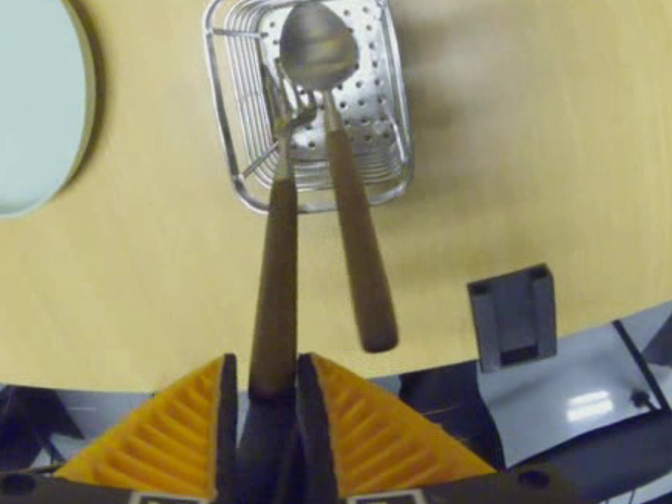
The distance between the lens and the spot at pixel (546, 139) is 11in.
The depth of the spot at pixel (359, 362) is 14in.
Ranking the spot at pixel (556, 433) and the spot at pixel (28, 378) by depth, the farther comes out as the spot at pixel (556, 433).
Looking at the spot at pixel (20, 391) and the spot at pixel (600, 28), the one further back is the spot at pixel (20, 391).
